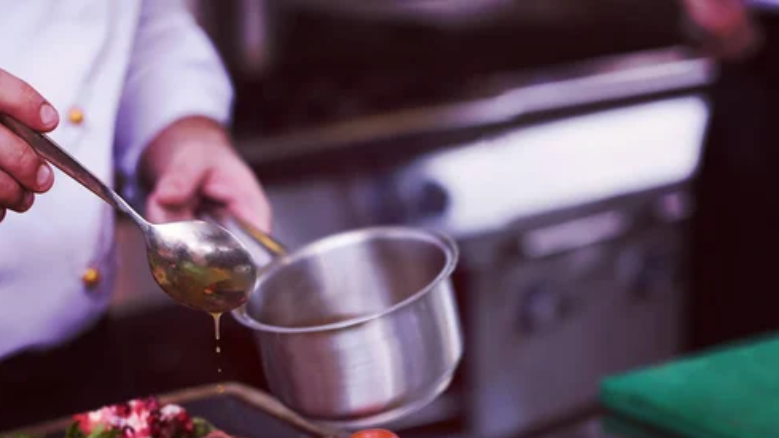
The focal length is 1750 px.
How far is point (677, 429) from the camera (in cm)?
127.7
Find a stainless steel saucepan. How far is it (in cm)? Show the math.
Location: (357, 324)
Edge pixels: (258, 344), (454, 303)
Size in the image = sqrt((454 - 258)^2 + (344 - 303)^2) = 200 px
Real size ≈ 13.1 cm
Distance from the camera = focal length * real size / size in the image = 1750 * 13.1 / 200 = 114.6 cm
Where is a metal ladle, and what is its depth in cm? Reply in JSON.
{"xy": [168, 247], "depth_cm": 107.6}
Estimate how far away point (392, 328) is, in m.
1.107
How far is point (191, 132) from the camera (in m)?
1.344
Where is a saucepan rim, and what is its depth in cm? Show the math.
Location: (349, 241)
Edge pixels: (231, 312), (456, 242)
Size in the image = sqrt((456 - 231)^2 + (312 - 242)^2) = 236 px
Real size ≈ 16.2 cm
Distance from the camera = focal length * real size / size in the image = 1750 * 16.2 / 236 = 120.1 cm
